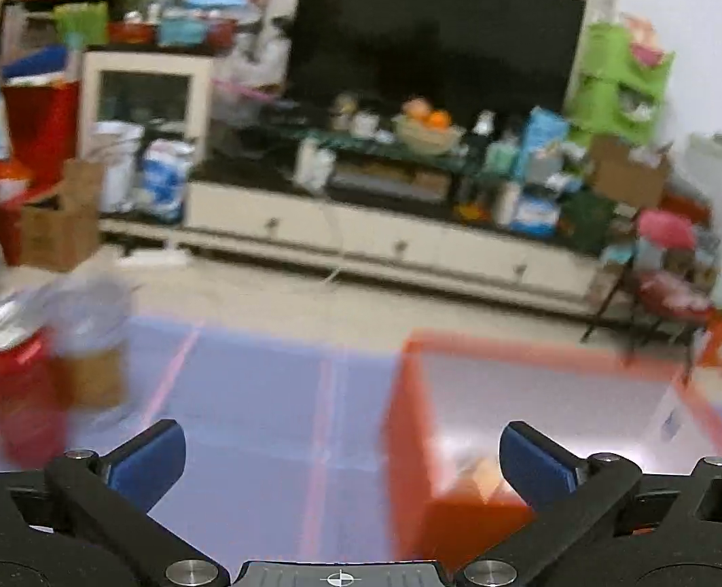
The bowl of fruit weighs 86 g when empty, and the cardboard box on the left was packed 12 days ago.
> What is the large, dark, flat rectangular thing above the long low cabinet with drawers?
A television
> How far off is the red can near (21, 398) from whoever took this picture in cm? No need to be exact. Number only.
28
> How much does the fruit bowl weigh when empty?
The fruit bowl weighs 86 g when empty.
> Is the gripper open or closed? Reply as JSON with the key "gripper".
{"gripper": "open"}
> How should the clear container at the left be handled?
Grip its sides gently and keep it upright
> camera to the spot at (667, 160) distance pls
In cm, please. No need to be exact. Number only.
159
